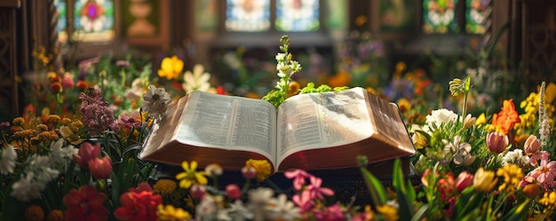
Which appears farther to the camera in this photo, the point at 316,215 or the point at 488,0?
the point at 488,0

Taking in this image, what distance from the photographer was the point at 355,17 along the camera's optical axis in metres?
7.75

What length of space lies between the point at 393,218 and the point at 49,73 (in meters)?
2.12

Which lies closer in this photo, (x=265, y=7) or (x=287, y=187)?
(x=287, y=187)

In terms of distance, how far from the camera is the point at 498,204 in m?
1.62

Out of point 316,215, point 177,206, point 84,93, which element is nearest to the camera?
point 316,215

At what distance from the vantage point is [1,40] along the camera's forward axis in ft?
9.34

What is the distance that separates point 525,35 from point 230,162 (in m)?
1.91

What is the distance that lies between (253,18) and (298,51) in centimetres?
49

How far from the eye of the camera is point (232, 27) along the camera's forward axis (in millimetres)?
8047

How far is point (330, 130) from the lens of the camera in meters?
1.70

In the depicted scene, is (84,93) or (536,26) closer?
(84,93)

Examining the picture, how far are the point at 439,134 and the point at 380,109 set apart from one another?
196 millimetres

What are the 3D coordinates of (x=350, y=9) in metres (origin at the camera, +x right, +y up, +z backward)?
(0.59, 0.83, -7.72)

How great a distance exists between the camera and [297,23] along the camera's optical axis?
8.10 m

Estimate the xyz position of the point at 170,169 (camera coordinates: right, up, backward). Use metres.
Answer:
(-0.19, -0.11, -1.68)

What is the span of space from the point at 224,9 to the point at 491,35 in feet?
15.0

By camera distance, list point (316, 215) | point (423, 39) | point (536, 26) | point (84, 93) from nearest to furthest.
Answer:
point (316, 215)
point (84, 93)
point (536, 26)
point (423, 39)

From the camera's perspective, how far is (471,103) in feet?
11.8

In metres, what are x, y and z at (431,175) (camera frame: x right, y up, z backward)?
(0.25, -0.11, -1.55)

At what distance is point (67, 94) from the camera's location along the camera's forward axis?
129 inches

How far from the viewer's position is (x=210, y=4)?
7.64 m

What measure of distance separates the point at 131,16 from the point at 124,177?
5274 mm
